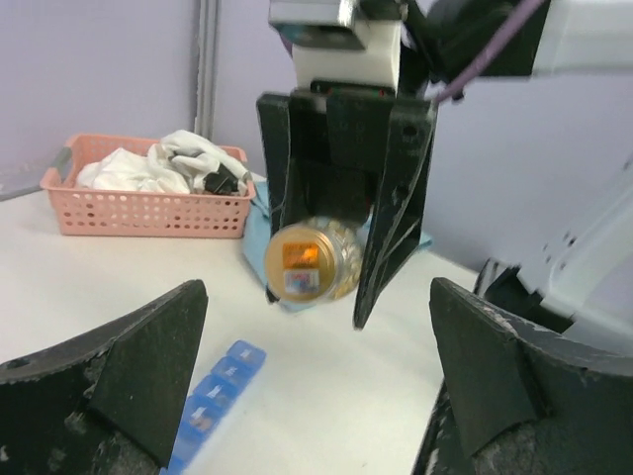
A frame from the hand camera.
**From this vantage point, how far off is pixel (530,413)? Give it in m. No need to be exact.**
0.08 m

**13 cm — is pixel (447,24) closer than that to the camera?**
No

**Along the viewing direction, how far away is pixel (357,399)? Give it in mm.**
437 mm

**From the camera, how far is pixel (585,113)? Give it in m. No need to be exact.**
0.60 m

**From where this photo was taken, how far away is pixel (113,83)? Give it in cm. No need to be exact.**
73 cm

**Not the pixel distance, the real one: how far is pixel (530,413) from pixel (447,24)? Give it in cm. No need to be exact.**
25 cm

